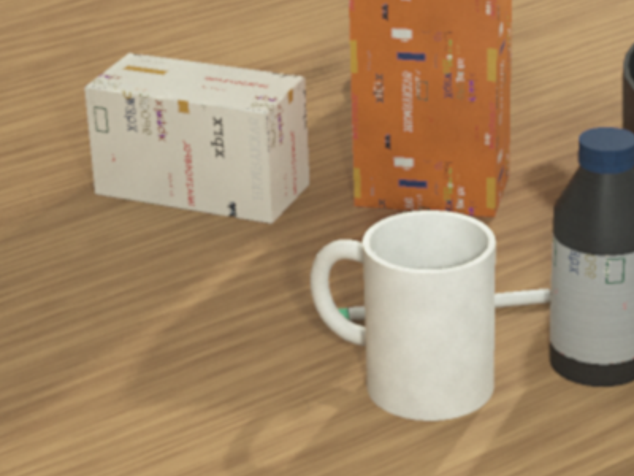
1. Where along the depth axis is the box at column 198, row 137, counting from the camera?
118.7cm
2. What's the range from the camera to the bottle at column 603, row 265?
97.6cm
3. At what distance from the camera does pixel column 309, row 142 appear?
130.3cm
4. Find the distance between the box at column 198, row 137 and pixel column 309, row 142.
13.6cm
5. Guess how far pixel column 435, row 97 is from the lens.
116.2cm
6. What distance is there between the bottle at column 603, row 265 and pixel column 517, row 91?
41.0cm
7. Where along the depth axis is pixel column 519, row 234, counting from the camera?
117.1cm
